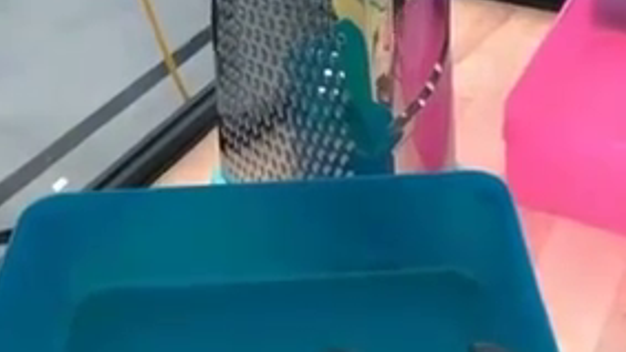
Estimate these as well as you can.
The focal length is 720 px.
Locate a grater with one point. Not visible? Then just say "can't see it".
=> (321,16)
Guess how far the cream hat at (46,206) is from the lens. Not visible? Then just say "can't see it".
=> can't see it
